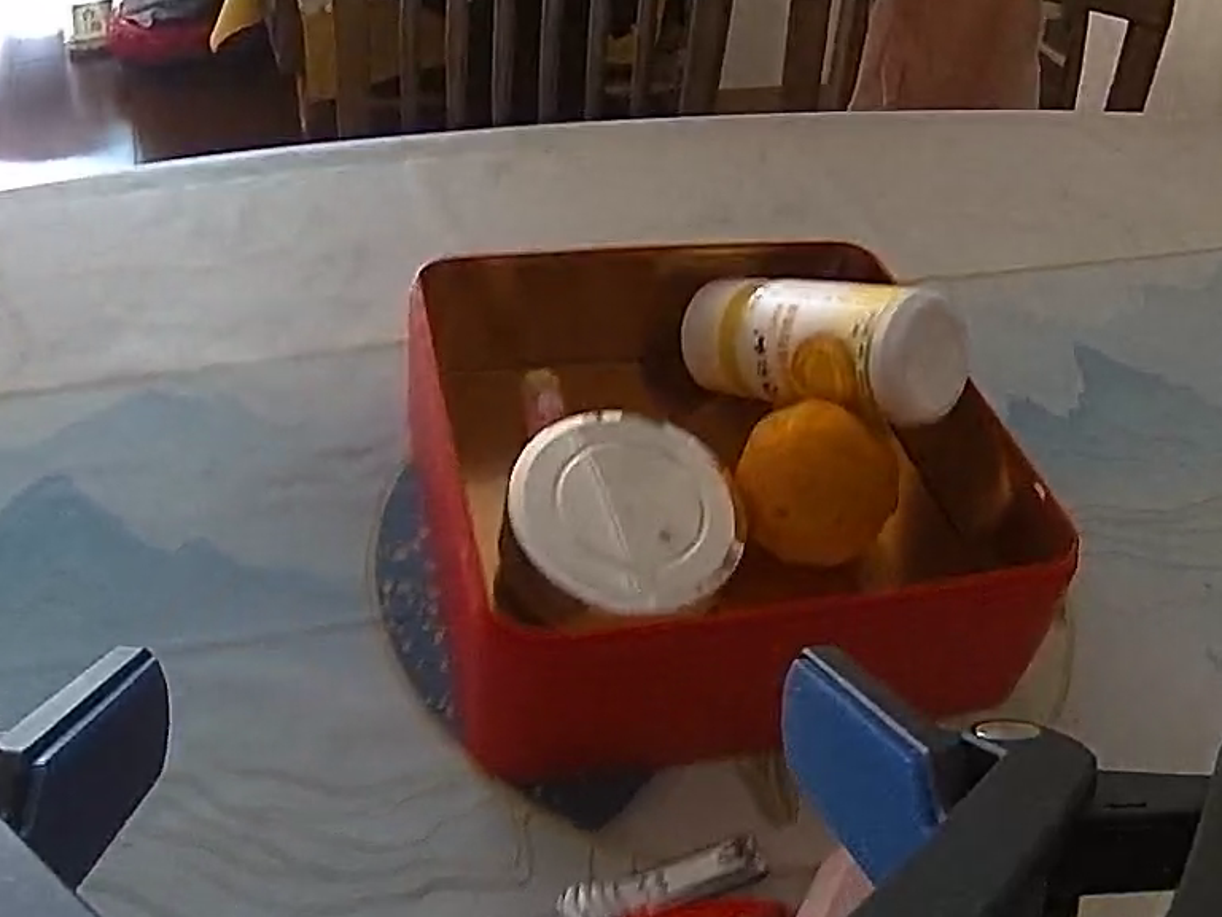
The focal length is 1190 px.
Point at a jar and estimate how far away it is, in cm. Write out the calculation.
Pixel: (618, 505)
Opposite edges: (506, 529), (734, 503)
Apparent size = sqrt((734 - 506)^2 + (529 - 503)^2) = 229 px
Real size ≈ 7.2 cm
Distance from the camera = focal length * real size / apparent size = 1190 * 7.2 / 229 = 37.4 cm
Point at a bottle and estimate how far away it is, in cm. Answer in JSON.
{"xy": [825, 339], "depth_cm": 37.6}
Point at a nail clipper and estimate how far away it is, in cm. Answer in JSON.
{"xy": [659, 890], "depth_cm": 28.6}
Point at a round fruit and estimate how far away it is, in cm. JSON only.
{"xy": [817, 476], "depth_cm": 35.5}
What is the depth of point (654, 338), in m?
0.461
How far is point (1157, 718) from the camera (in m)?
0.335
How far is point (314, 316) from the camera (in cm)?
49.9
